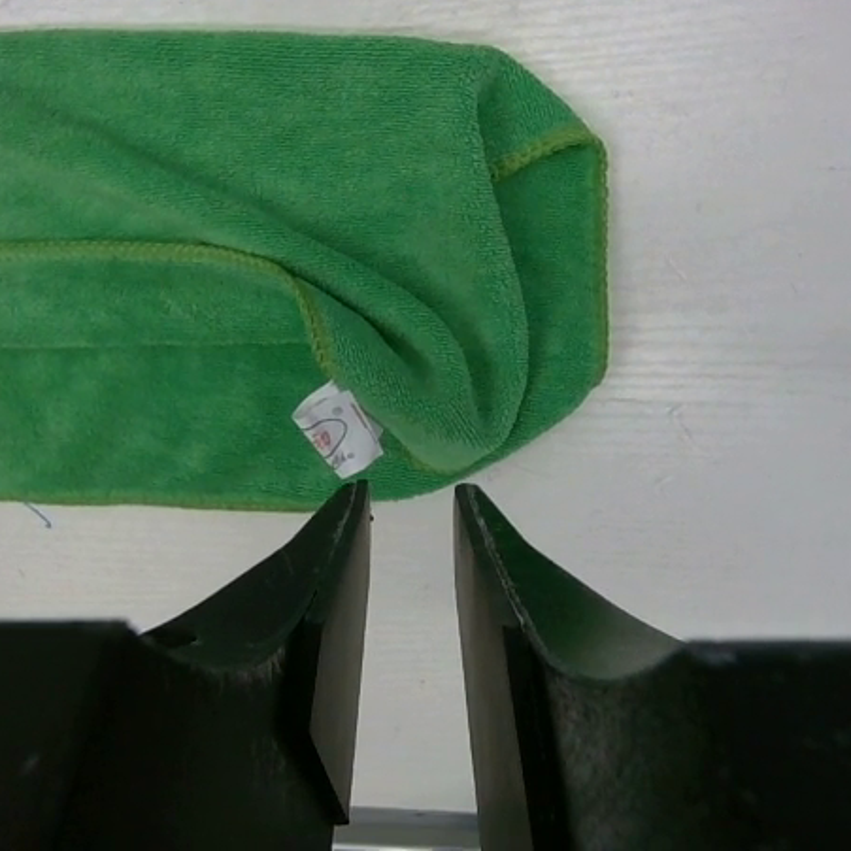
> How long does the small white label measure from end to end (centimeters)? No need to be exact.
Around 3 cm, longest side.
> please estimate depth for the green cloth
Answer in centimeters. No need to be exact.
It's about 24 cm away.
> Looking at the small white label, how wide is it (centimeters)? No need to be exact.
Around 2 cm across.
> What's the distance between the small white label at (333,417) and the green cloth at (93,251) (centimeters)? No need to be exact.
Roughly 10 cm in a straight line.
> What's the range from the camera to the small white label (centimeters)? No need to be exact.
It's 22 cm away.
